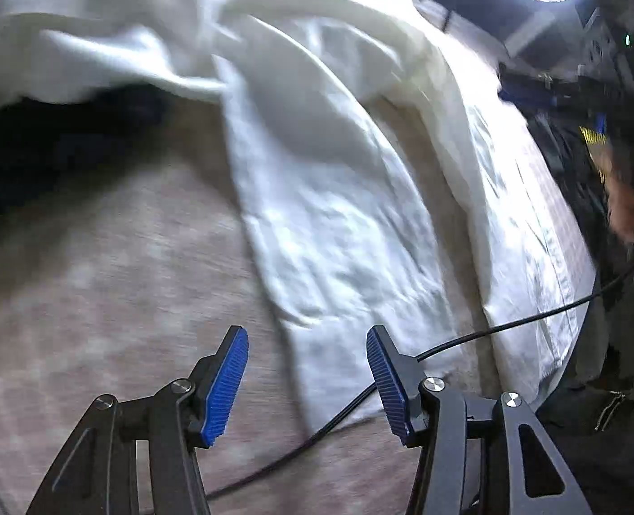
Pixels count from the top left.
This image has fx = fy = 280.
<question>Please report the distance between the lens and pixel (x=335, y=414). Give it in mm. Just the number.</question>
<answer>164</answer>
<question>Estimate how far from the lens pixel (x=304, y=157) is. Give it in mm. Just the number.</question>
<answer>201</answer>
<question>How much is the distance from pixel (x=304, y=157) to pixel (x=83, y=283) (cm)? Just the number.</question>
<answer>18.4</answer>
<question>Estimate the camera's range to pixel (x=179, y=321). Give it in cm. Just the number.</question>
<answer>15.0</answer>
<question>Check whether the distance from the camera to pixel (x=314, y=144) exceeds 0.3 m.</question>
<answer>no</answer>
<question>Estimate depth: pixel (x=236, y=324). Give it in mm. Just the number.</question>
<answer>163</answer>
